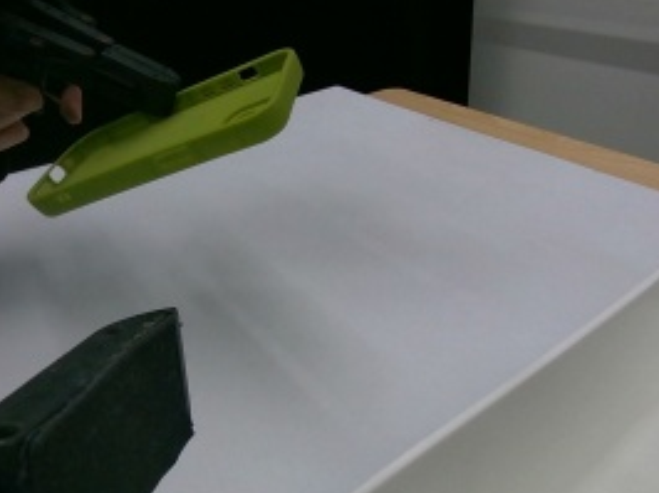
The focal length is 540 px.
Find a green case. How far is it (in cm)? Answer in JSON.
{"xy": [209, 105], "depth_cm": 29.5}
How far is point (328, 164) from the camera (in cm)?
52.0
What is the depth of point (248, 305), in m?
0.34
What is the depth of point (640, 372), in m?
0.22
